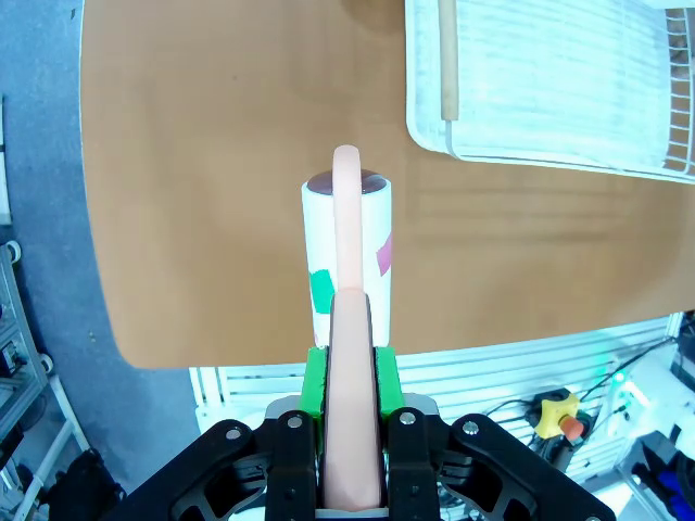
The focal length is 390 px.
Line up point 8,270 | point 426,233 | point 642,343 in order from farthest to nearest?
point 8,270
point 642,343
point 426,233

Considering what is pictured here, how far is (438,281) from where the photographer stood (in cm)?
46.8

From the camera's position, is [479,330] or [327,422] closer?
[327,422]

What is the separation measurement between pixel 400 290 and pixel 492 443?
0.38m

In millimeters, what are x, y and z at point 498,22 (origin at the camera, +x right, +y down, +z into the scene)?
(179, -287, 378)

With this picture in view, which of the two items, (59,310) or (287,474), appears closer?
(287,474)

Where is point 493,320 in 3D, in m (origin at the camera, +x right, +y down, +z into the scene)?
(0.189, 0.070, 0.483)

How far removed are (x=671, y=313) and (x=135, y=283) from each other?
0.86m

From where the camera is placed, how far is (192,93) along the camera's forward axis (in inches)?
14.57

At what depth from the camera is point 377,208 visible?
0.16m

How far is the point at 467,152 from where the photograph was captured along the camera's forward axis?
41.3cm

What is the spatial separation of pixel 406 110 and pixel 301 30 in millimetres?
143

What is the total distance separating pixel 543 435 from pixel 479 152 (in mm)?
558

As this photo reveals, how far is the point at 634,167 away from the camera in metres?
0.44

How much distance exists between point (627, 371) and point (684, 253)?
12.04 inches

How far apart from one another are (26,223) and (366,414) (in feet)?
5.15

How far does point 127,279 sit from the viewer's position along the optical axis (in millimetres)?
414

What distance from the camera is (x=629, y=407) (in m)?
0.67

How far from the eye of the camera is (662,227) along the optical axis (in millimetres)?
489

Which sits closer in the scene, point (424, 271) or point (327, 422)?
point (327, 422)

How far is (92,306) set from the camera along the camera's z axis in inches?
49.03

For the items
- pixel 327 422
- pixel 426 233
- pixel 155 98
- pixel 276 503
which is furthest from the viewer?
pixel 426 233

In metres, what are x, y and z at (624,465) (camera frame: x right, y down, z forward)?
(0.810, 0.579, 0.837)
